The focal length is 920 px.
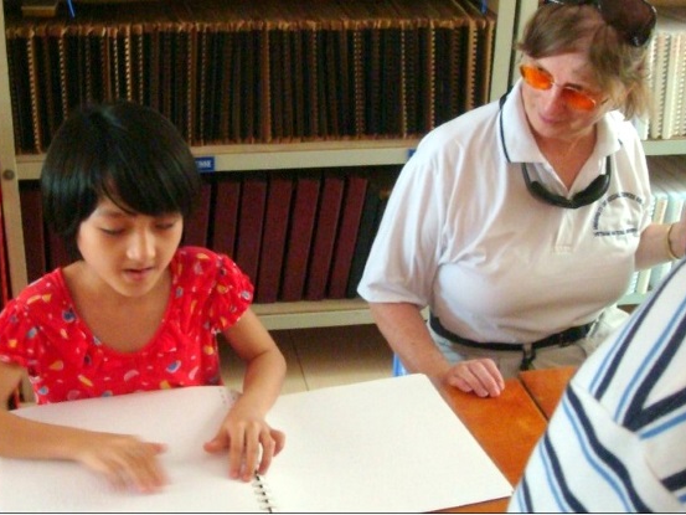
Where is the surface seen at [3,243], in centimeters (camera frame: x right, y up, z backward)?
(-77, 3, -207)

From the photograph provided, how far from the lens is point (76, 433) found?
99cm

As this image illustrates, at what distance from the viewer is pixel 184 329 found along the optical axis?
1.29 m

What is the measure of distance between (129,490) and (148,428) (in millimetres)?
124

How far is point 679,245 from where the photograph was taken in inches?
59.8

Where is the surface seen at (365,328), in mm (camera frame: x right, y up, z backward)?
(66, -209, -2728)

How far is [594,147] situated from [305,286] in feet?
3.35

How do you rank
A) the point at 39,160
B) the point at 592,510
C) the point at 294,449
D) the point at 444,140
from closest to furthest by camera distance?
the point at 592,510, the point at 294,449, the point at 444,140, the point at 39,160

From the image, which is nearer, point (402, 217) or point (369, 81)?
point (402, 217)

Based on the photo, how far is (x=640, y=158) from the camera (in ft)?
5.15

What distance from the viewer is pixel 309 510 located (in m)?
0.92

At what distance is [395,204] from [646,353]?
0.98 meters

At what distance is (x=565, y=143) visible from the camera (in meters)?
1.50

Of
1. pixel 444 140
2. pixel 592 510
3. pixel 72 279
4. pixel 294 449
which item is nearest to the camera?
pixel 592 510

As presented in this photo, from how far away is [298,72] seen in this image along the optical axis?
2077 millimetres

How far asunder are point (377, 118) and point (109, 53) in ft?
2.04

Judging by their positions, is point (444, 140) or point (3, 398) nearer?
point (3, 398)

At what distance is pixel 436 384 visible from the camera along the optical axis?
1233mm

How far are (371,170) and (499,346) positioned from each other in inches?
37.1

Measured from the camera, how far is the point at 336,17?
210 centimetres

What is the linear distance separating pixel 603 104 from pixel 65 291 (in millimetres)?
829

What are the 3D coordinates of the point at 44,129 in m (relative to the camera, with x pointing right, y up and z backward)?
(-0.66, 0.28, -2.03)

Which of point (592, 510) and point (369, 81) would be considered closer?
point (592, 510)
